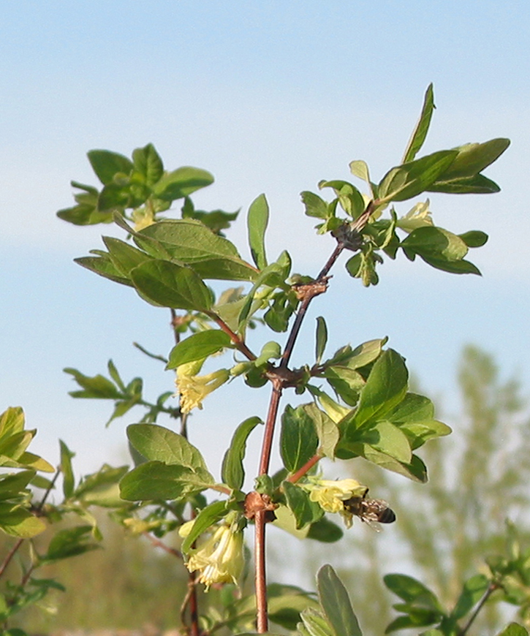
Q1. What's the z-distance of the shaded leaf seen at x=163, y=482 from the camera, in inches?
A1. Close to 13.2 in.

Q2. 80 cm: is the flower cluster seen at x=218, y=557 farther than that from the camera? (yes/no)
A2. no

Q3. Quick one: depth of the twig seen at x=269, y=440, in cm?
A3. It's about 32.5 cm away.

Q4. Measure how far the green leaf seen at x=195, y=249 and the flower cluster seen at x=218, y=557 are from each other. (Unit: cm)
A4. 8.1 cm

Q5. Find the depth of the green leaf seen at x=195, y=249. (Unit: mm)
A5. 344 mm or so.

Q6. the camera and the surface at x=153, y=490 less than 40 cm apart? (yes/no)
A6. yes

